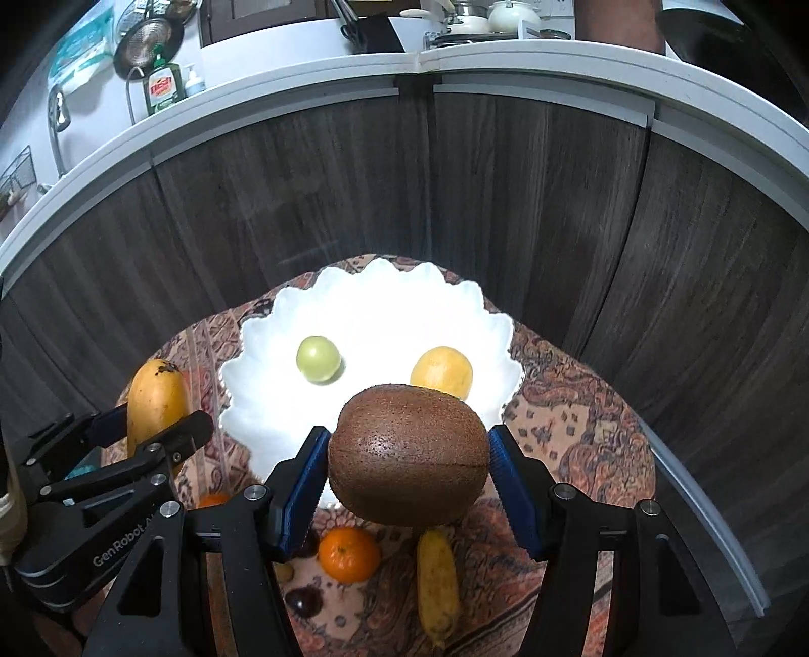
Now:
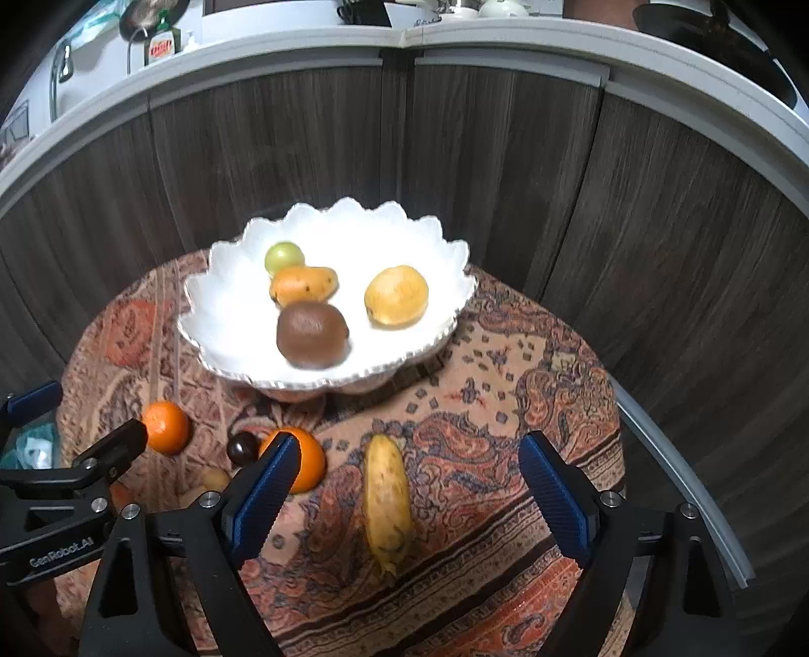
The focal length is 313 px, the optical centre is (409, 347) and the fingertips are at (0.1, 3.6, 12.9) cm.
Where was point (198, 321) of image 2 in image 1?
[239, 413]
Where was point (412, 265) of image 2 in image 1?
[454, 345]
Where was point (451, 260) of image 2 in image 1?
[495, 334]
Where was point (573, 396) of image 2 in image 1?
[613, 468]
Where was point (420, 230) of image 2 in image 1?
[459, 294]
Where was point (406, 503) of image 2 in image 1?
[455, 585]
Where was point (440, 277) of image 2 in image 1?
[483, 355]
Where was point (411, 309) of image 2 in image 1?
[457, 396]
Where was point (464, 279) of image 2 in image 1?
[509, 361]
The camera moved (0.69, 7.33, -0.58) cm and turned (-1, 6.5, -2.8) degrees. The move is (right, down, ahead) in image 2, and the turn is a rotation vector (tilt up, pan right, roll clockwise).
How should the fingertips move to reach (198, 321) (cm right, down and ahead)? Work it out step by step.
Match in image 1: (239, 413)
Lens distortion: too large to triangulate
Depth ≈ 23.7 cm
Right of the camera ≈ -19.2 cm
Down from the camera ≈ -2.4 cm
From the fingertips = (right, down, depth) - fingertips = (-19.2, -2.4, 23.7) - (0.1, 3.6, 12.9) = (-19.3, -6.0, 10.8) cm
Would the fingertips close on that exact spot? no
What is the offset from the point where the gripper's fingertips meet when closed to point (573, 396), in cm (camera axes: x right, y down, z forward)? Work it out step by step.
Match in image 1: (613, 468)
Lens distortion: too large to triangulate
Depth ≈ 26.3 cm
Right of the camera ≈ 15.4 cm
Down from the camera ≈ 4.6 cm
From the fingertips = (right, down, depth) - fingertips = (15.4, 4.6, 26.3) - (0.1, 3.6, 12.9) = (15.3, 1.0, 13.4) cm
Would the fingertips close on that exact spot? no
